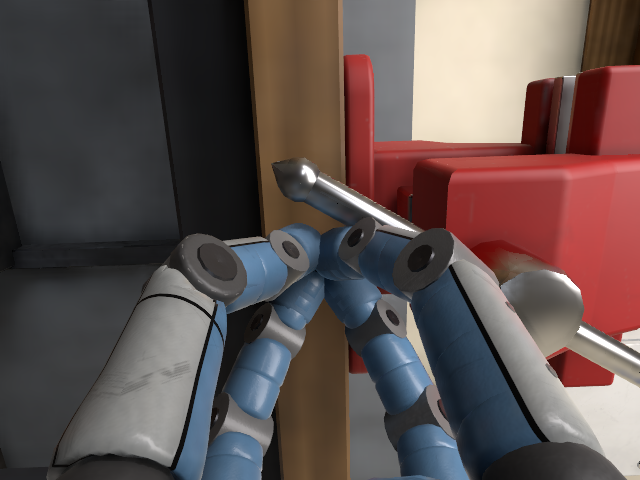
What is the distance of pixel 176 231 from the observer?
92.5 cm

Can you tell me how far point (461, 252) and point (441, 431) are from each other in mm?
50

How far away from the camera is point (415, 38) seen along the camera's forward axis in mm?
821

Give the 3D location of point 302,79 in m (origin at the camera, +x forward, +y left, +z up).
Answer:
(0.168, 0.007, 0.068)

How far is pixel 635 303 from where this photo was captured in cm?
16.6

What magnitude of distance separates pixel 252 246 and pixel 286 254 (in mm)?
11

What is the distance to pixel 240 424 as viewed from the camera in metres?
0.101

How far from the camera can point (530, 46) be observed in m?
0.828

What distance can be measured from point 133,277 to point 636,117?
0.992 m

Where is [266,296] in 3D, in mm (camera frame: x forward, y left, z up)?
(92, 12, -13)

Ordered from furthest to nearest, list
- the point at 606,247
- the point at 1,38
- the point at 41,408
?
the point at 41,408
the point at 1,38
the point at 606,247

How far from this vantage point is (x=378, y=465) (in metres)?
1.121

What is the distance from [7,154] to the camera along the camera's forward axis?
87.2 cm

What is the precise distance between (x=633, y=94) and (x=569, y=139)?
2.9 cm

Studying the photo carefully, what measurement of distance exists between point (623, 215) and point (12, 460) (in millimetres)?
1484

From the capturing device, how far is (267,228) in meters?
0.186

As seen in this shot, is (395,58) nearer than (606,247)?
No

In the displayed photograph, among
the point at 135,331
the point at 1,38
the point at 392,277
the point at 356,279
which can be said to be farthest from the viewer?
the point at 1,38

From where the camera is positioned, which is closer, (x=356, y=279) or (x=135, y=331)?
(x=135, y=331)

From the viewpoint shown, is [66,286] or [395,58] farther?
[66,286]

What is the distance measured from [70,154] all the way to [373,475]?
1.134 m

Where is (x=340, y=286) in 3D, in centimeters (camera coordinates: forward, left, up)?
(12.0, -0.6, -1.4)

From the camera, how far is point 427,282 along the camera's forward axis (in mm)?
71
